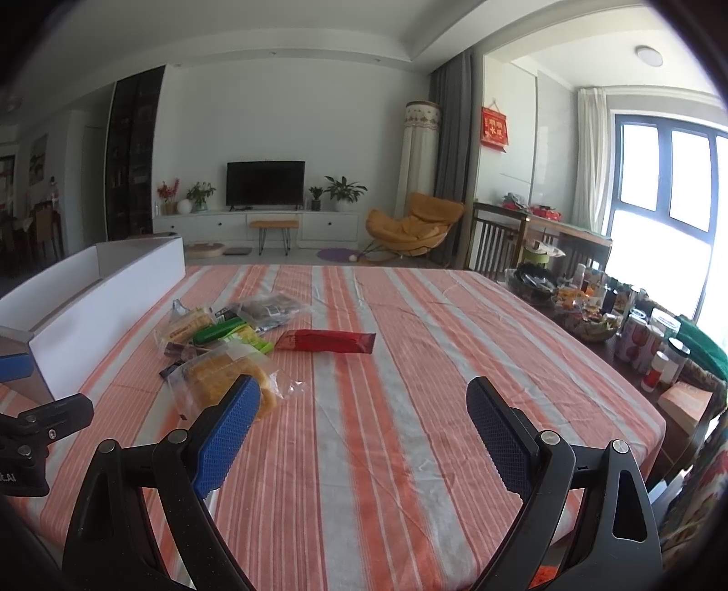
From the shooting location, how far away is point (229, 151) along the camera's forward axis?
246.3 centimetres

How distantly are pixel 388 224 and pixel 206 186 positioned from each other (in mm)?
2023

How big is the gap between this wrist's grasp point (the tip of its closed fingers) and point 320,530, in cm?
13.1

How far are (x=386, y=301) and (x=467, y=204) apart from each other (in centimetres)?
221.9

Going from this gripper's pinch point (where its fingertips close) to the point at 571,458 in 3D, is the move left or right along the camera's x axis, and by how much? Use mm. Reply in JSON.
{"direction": "right", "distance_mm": 57}

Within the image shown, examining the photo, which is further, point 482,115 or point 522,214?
point 482,115

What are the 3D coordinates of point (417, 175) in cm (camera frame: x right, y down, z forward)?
(57.0, -125.3, 257.5)

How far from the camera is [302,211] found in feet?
8.950

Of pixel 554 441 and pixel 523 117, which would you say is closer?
pixel 554 441

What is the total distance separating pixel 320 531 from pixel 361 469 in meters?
0.068

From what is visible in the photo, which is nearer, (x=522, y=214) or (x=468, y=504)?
(x=468, y=504)

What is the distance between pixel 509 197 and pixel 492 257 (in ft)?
2.105

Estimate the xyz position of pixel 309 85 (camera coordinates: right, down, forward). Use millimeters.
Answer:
(-557, -2320, 2325)

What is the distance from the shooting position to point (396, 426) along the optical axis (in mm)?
255

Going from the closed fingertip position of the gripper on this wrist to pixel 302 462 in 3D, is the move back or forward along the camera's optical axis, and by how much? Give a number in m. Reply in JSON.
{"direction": "forward", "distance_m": 0.077}

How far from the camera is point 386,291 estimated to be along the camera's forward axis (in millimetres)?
593

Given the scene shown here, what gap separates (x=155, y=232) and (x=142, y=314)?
2.952m

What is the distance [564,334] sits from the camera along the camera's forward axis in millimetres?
456

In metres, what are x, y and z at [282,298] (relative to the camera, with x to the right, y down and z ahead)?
(-0.133, -0.005, 0.463)

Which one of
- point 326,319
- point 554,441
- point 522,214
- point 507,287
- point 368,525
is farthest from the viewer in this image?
point 522,214

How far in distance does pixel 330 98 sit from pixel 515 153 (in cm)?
199.4

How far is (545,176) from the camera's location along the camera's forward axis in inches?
90.59

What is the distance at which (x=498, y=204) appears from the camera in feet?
7.566

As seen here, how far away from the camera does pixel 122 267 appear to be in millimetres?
326

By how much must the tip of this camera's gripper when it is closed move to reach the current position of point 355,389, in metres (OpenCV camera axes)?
(-0.007, 0.063, 0.174)

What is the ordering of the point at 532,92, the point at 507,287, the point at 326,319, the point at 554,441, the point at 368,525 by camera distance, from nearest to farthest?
1. the point at 554,441
2. the point at 368,525
3. the point at 326,319
4. the point at 507,287
5. the point at 532,92

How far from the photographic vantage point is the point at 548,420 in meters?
0.251
